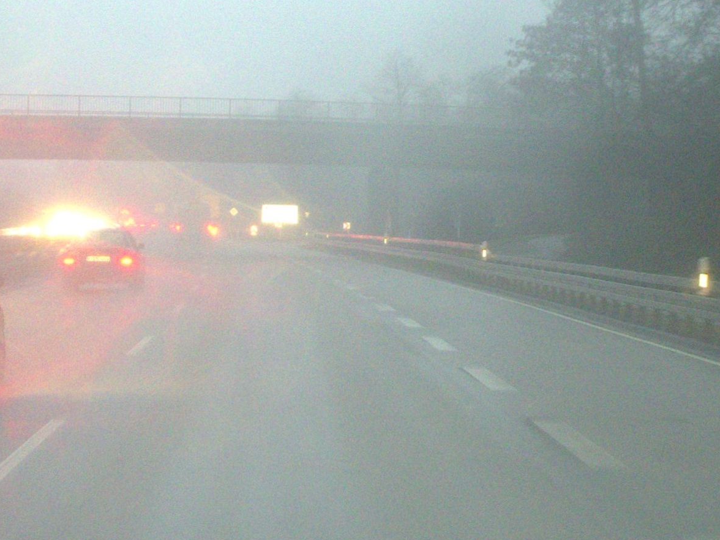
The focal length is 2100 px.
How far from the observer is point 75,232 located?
43818 mm

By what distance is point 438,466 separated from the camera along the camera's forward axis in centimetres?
1294

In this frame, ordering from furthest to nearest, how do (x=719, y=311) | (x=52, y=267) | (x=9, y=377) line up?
(x=52, y=267), (x=719, y=311), (x=9, y=377)

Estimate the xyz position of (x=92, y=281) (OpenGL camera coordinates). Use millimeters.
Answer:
(-5611, -239, -43923)

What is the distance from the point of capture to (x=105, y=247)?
4396 cm

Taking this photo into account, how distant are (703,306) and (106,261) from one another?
17.1 meters

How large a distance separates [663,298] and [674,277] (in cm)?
34

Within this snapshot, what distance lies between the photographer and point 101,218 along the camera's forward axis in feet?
144

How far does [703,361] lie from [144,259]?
16845 mm

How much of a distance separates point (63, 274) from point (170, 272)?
225 centimetres

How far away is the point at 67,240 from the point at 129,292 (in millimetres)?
1708

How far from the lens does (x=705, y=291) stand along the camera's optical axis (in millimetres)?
30254

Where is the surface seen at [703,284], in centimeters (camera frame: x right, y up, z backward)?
(494, -21, -3028)

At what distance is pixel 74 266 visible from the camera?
43886mm

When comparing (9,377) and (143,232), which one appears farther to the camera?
(143,232)

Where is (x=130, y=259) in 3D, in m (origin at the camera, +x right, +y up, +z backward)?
(-4.82, 0.23, -43.97)

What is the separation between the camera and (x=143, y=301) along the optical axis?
43.9 m

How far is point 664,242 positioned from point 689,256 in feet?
1.39

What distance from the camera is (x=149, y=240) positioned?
4396 cm

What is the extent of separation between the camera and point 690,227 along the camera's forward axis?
30292mm

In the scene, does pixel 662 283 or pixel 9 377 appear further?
pixel 662 283

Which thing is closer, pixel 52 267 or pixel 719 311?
pixel 719 311

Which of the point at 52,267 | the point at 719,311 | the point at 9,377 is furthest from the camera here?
the point at 52,267
